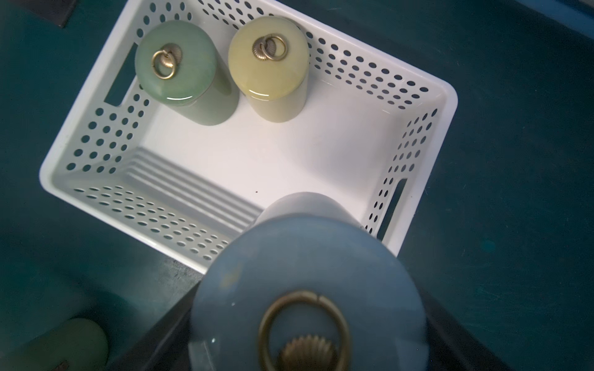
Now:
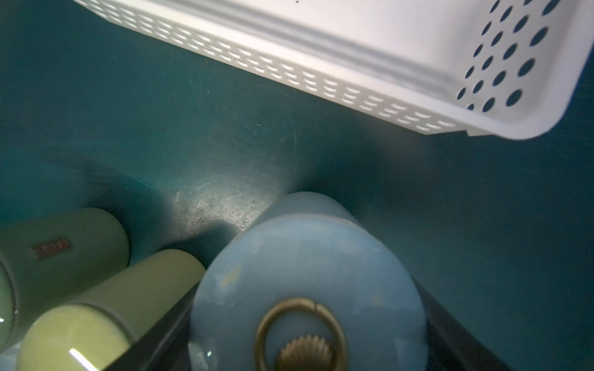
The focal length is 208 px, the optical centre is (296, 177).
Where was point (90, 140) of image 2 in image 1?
[92, 264]
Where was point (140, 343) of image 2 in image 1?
on the gripper
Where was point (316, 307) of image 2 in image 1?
moved
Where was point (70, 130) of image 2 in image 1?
[76, 254]
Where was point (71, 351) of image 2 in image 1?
out of view
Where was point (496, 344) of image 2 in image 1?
out of view
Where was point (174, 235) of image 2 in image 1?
hidden
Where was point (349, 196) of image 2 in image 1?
hidden
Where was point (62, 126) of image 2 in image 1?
[70, 250]
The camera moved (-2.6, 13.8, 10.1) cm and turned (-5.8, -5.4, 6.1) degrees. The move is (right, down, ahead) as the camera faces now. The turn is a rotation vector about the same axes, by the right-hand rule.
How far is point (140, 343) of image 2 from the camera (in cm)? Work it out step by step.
Same point in image 1: it moves with the camera, so can't triangulate
Depth by eye ≈ 6.0 cm
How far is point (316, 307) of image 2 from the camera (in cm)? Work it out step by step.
Same point in image 1: it moved, so can't triangulate
Depth by eye ≈ 6.4 cm
